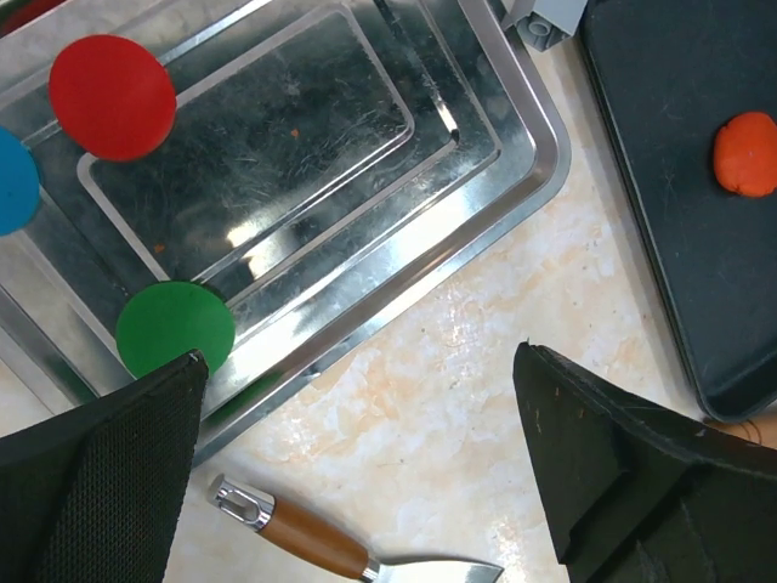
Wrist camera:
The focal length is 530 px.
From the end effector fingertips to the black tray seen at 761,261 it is 42.0 cm.
